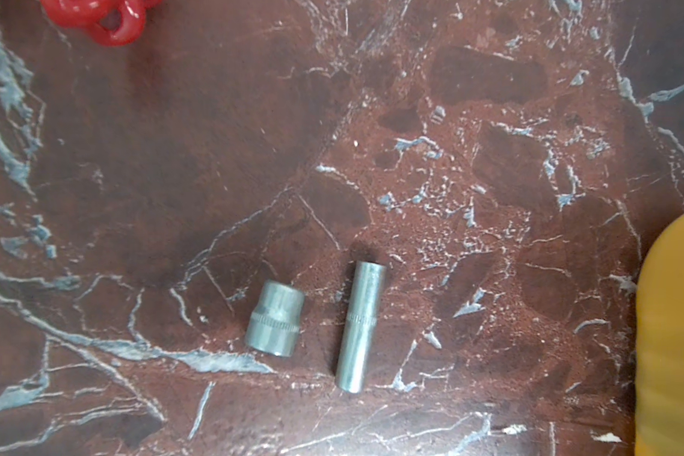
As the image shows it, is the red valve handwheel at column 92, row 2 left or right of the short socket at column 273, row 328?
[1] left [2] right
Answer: 1
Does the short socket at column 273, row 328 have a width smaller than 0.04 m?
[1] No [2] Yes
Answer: 2
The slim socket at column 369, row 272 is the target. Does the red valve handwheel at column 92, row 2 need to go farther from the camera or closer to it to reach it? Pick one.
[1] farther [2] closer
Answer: 1
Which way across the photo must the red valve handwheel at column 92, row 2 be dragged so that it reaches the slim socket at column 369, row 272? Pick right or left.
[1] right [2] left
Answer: 1
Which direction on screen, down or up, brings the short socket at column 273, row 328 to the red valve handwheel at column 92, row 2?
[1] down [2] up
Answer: 2
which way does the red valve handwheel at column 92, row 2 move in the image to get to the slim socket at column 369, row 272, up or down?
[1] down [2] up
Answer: 1
